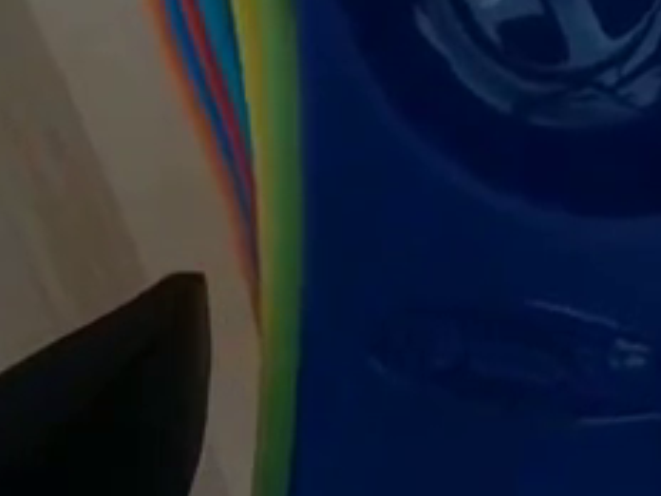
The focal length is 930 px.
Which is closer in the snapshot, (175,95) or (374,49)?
(374,49)

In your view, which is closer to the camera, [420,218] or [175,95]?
[420,218]

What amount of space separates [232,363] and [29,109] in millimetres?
51

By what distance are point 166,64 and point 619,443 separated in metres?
0.091

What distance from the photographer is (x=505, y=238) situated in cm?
8.1

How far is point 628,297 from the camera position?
0.083m

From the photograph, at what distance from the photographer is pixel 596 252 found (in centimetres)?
8.2

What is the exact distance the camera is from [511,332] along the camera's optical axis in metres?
0.083

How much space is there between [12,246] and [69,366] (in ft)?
0.242

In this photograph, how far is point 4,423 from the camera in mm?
70

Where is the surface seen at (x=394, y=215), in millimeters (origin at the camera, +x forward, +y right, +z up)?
(81, 6, 3)

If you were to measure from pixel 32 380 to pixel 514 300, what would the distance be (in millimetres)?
41

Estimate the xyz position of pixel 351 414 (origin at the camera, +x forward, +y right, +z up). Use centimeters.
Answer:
(8.7, 0.2, -1.5)

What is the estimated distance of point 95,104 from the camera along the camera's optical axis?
0.145m

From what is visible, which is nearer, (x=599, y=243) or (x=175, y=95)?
(x=599, y=243)

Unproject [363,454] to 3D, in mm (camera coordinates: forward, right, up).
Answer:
(89, 3, -19)

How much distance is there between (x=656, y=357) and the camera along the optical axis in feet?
0.277

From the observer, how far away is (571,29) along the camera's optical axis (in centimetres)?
8.7

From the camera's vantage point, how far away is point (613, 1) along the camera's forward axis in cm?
8.7
